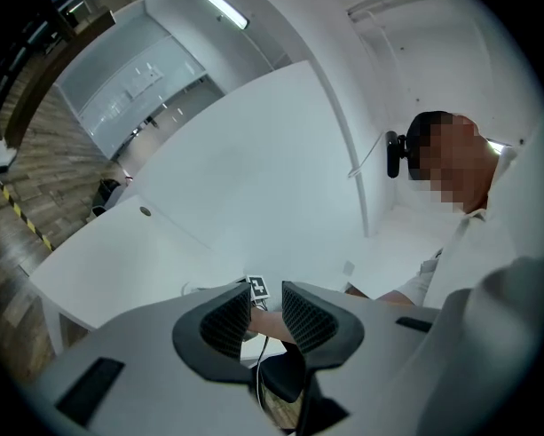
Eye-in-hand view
How much greater is the camera distance to the point at <328, 176> than to the point at <161, 175>, in cm?
50.4 cm

Give an estimate of the distance between the point at <260, 157> and the point at <342, 154>. Measure in cm.
78.0 cm

what depth is the point at <260, 157> at
Measure in cm.
73.4 cm

What's the distance from my viewpoint to the point at <362, 186>, in cm?
126.4 cm

